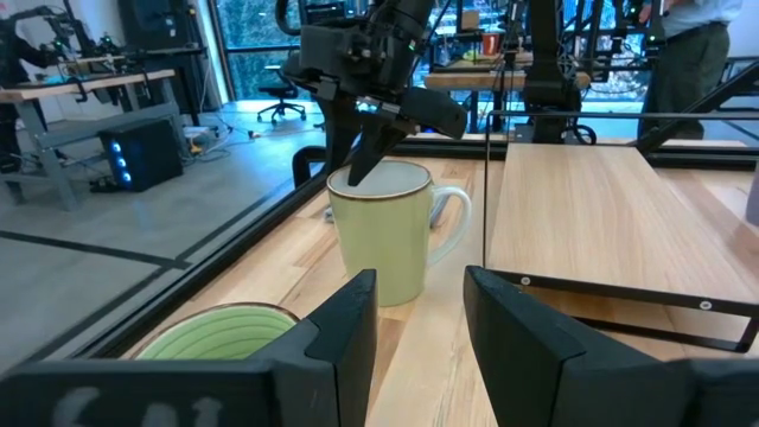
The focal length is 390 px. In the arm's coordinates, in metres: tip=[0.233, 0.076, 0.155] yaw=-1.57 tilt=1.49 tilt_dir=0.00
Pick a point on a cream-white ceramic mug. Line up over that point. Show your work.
Cream-white ceramic mug: pixel (382, 231)
Going straight down, the gripper lands: below the image
Gap right in the image ~ -0.015 m
Gap up in the image ~ 0.198 m
Image right, in the arm's axes = (cos(yaw), sin(yaw)) = (cos(-1.57), sin(-1.57)) = (0.001, -1.000)
Image up, in the arm's axes = (-sin(yaw), cos(yaw)) = (1.000, 0.001)
Move = gap right * image right + gap up * image up = -0.015 * (0.001, -1.000) + 0.198 * (1.000, 0.001) = (0.198, 0.015) m
Target = tip + move = (0.233, 0.076) + (0.198, 0.015) = (0.431, 0.091) m
Distance to move = sqrt(0.198**2 + 0.015**2) = 0.199 m
Already lined up (within 0.02 m)? 0.199 >= 0.02, so no
